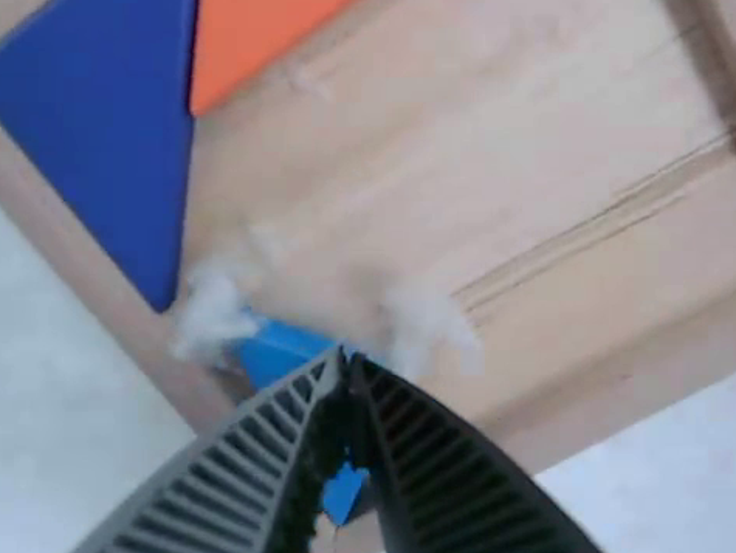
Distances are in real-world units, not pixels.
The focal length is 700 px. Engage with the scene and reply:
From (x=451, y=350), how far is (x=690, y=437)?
0.161ft

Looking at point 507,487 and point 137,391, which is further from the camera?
point 137,391

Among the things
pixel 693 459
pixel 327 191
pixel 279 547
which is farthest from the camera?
pixel 693 459

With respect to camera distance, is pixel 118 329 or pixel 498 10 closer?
pixel 498 10

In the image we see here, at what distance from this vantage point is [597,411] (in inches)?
5.03

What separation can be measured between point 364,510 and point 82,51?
9.2cm

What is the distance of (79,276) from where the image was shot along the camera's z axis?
0.12 m

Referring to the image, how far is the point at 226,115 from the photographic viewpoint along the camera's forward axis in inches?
4.30

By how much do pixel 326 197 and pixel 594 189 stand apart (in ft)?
0.14

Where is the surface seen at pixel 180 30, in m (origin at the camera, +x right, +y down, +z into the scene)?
(-0.027, -0.035, 0.100)

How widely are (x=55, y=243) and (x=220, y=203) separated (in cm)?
3.0

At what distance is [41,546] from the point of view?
149 mm

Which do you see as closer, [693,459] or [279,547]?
[279,547]

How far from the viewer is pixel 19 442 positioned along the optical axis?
0.452ft

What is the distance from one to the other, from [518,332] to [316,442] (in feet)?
0.13

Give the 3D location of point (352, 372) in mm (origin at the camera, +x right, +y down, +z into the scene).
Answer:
(-3, 16, 119)

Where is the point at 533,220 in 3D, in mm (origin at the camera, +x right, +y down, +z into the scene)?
(27, -9, 116)

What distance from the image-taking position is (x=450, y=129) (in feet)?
0.36

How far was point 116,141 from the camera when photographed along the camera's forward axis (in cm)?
10.7

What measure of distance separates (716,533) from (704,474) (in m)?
0.01

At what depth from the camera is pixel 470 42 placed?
0.342ft

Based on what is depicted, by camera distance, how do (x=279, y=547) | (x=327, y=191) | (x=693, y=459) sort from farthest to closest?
(x=693, y=459) > (x=327, y=191) > (x=279, y=547)

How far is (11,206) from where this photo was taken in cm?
11.7
